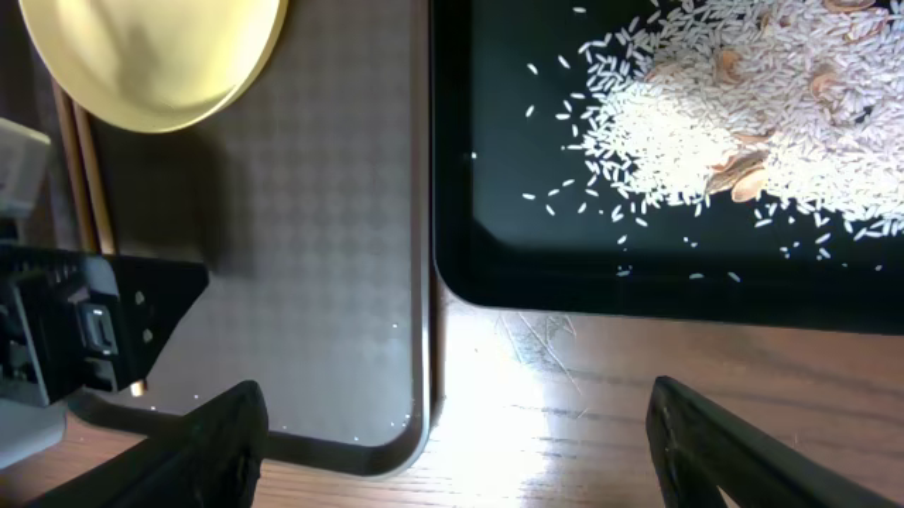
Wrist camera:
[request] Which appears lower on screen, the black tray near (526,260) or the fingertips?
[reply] the fingertips
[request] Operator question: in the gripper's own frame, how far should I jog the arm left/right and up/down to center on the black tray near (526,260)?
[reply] 4.1 cm right, 3.6 cm down
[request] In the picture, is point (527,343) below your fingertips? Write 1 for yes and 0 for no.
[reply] 0
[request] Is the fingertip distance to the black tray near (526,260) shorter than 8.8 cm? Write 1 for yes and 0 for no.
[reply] 0
